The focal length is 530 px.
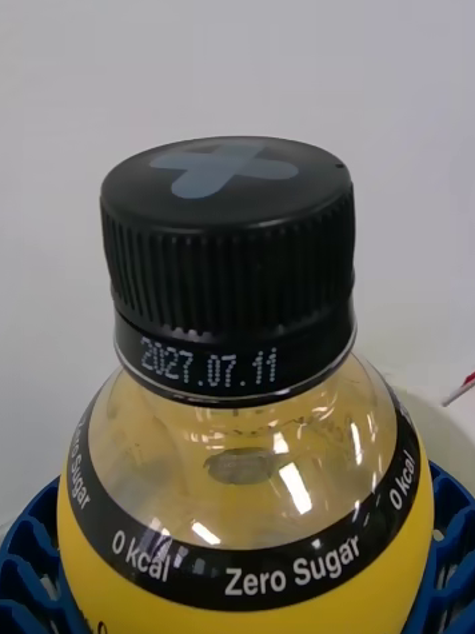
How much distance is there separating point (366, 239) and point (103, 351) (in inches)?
8.62

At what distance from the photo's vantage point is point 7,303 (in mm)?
266

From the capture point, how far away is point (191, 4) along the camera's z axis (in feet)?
0.767

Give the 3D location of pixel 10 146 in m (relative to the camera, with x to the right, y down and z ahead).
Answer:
(-0.100, -0.075, 0.228)

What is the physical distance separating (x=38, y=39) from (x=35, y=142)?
0.140 feet

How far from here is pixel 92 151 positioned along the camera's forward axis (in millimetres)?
248

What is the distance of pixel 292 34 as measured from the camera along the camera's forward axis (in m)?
0.272

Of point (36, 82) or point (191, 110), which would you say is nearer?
point (36, 82)

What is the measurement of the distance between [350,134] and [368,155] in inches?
1.14

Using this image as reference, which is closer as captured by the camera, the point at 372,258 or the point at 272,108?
the point at 272,108

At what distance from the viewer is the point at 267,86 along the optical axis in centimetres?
28.1

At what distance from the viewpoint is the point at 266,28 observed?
261mm

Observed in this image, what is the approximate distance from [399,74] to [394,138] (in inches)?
1.79

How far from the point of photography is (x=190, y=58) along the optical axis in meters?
0.248

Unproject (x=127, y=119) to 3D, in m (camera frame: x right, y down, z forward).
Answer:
(-0.053, -0.095, 0.248)

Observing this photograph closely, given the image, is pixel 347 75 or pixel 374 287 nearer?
pixel 347 75

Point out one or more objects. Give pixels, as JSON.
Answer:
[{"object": "PET bottle", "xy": [240, 479]}]

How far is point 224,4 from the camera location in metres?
0.242
